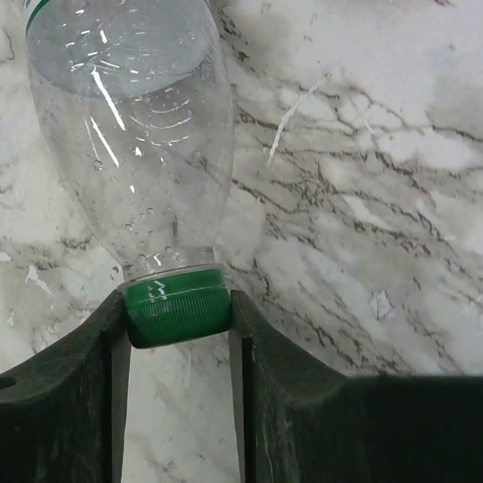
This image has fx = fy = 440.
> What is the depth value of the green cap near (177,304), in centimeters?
11.7
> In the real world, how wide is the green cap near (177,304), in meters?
0.018
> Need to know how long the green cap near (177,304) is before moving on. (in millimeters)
28
